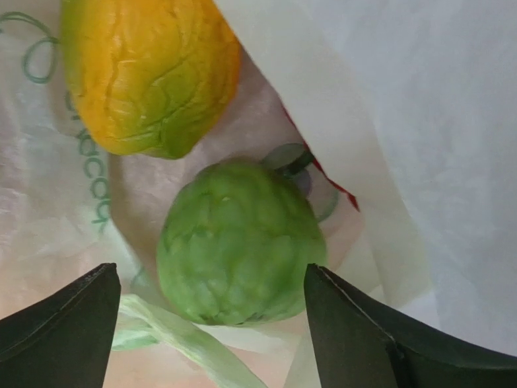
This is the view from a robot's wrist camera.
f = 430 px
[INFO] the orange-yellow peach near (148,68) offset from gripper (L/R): 1.8cm left
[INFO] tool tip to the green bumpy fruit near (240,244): 1.5cm
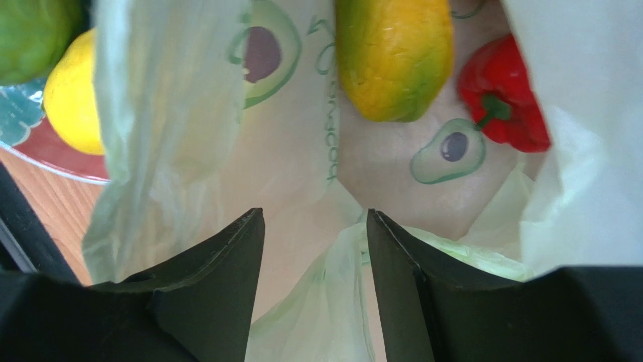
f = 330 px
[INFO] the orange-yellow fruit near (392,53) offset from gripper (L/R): 3.8cm right
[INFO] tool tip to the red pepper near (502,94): 13.8cm
